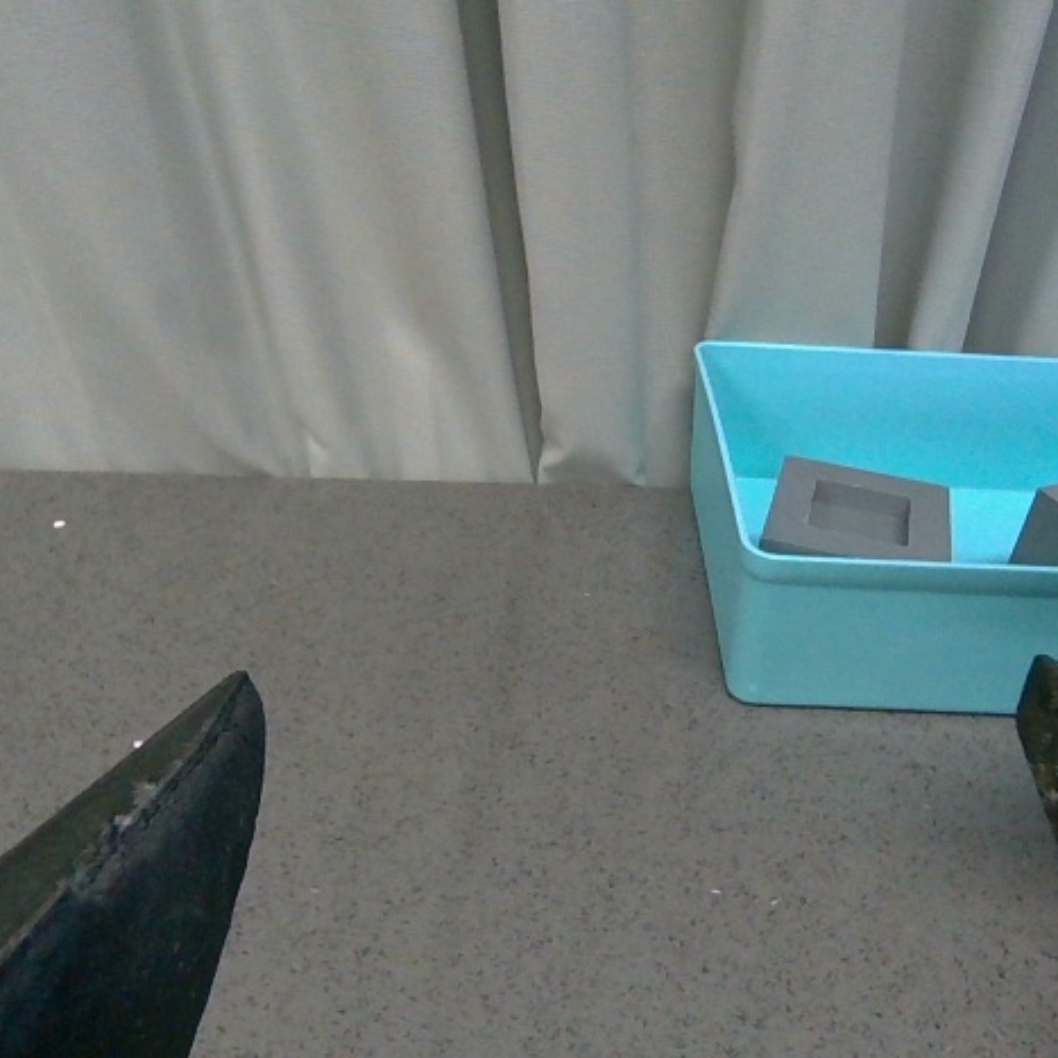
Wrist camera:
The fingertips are 26.4 centimeters off the table.
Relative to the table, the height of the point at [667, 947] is 0.0 centimeters.
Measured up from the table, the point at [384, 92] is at 25.3 centimeters.
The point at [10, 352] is 9.1 centimeters above the table.
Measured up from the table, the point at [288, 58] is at 26.9 centimeters.
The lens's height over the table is 33.6 centimeters.
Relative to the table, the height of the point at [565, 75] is 26.6 centimeters.
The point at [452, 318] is 12.2 centimeters above the table.
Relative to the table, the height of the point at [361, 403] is 5.6 centimeters.
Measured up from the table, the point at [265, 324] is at 11.2 centimeters.
